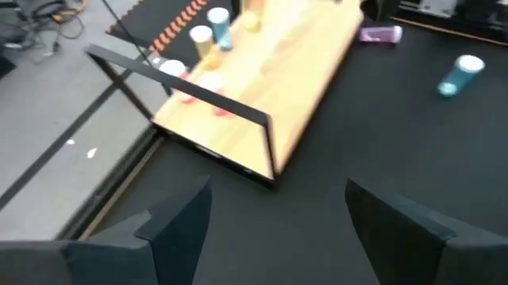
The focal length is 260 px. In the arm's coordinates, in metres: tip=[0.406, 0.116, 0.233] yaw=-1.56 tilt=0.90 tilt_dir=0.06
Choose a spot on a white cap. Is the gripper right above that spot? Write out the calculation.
White cap: at (470, 63)
Where the gripper would land: (278, 261)
Gap right in the picture ≈ 0.273 m
Gap up in the picture ≈ 0.233 m
Picture right, in the arm's axes = (cos(yaw), sin(yaw)) = (cos(-1.56), sin(-1.56)) = (0.011, -1.000)
Picture up, in the arm's axes = (-sin(yaw), cos(yaw)) = (1.000, 0.011)
Move = gap right × picture right + gap up × picture up = 0.273 × (0.011, -1.000) + 0.233 × (1.000, 0.011) = (0.236, -0.270) m
New position = tip + move = (0.406, 0.116) + (0.236, -0.270) = (0.642, -0.154) m
Distance to move = √(0.236² + (-0.270)²) = 0.359 m
Lined up (within 0.02 m)? 0.359 ≥ 0.02, so no
